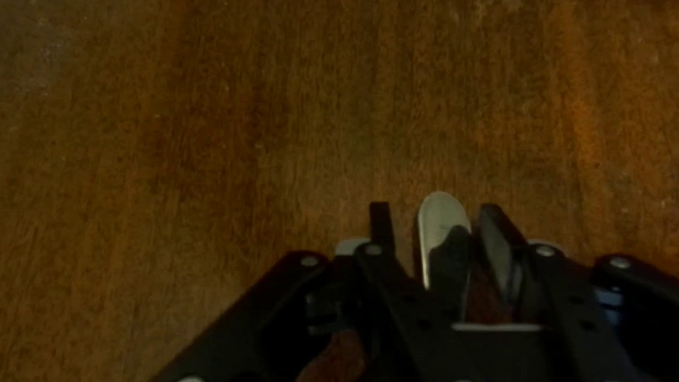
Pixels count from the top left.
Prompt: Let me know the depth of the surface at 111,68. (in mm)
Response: 204 mm

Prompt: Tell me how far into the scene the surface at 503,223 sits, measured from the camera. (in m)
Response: 0.148 m

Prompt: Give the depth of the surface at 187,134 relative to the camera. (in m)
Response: 0.192 m

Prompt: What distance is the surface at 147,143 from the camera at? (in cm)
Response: 19.1 cm

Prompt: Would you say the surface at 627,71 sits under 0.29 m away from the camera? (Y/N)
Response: Y

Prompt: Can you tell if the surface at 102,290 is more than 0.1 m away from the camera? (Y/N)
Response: Y

